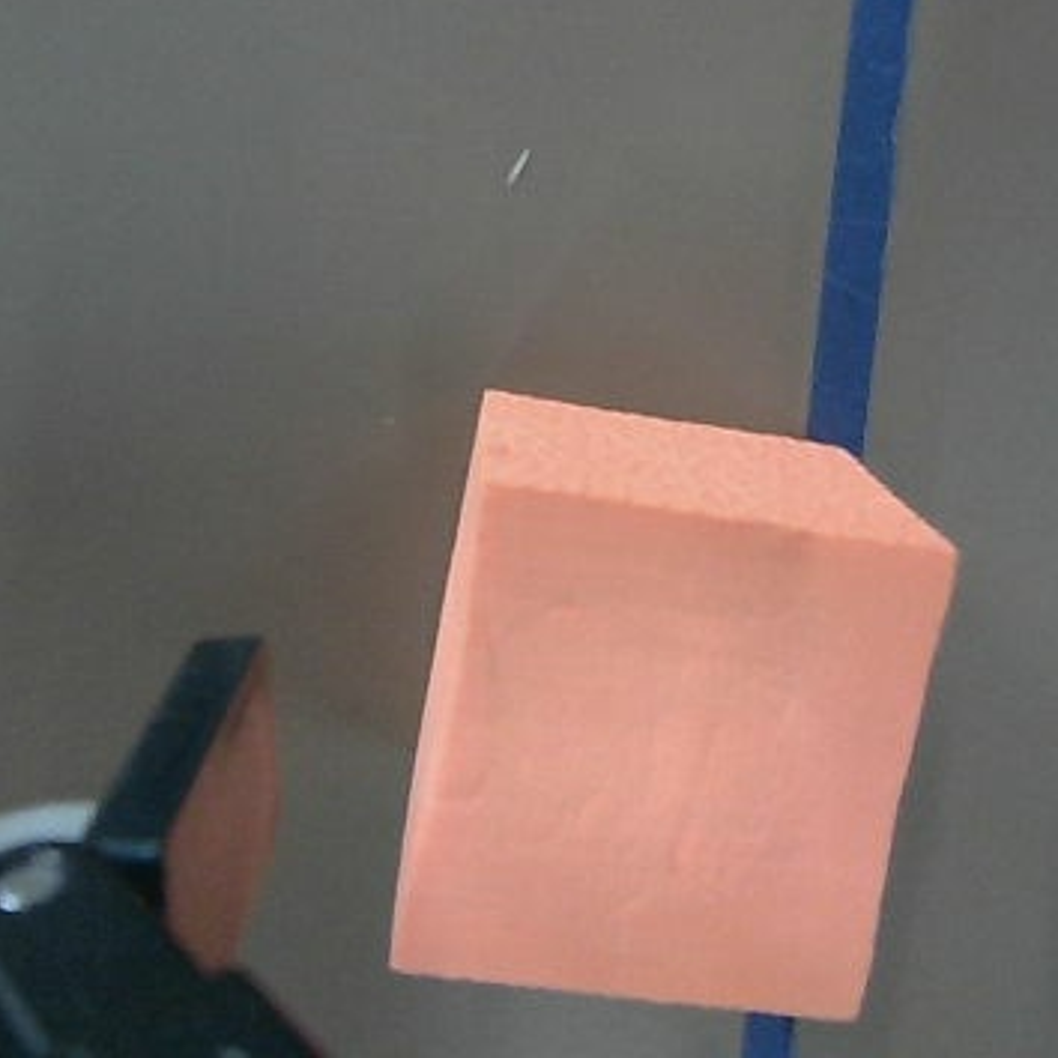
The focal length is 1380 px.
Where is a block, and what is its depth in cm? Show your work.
Location: (691, 632)
Opposite edges: (432, 678), (910, 757)
Span in the image = sqrt((910 - 432)^2 + (757 - 678)^2) = 484 px
Actual span: about 5.3 cm
Distance from the camera = focal length * actual span / span in the image = 1380 * 5.3 / 484 = 15.1 cm
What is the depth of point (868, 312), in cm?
21.4
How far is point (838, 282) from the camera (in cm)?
21.3
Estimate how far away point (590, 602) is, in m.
0.146
